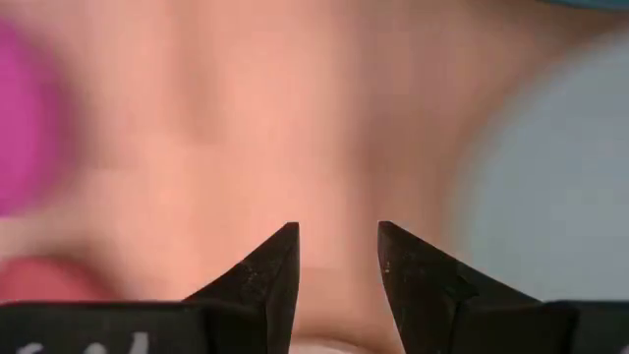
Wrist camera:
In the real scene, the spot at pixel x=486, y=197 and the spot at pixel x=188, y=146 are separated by 9 in, point to point.
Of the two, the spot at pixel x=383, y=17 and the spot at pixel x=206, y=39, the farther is the spot at pixel x=206, y=39.
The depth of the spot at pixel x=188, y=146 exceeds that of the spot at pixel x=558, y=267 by 4 in.
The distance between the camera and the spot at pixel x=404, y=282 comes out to 3 in.
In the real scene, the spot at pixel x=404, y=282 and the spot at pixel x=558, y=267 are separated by 6 in, point to point.
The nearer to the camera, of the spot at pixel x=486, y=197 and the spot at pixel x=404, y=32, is the spot at pixel x=486, y=197.
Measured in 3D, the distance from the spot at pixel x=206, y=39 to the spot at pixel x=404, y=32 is 6 in.
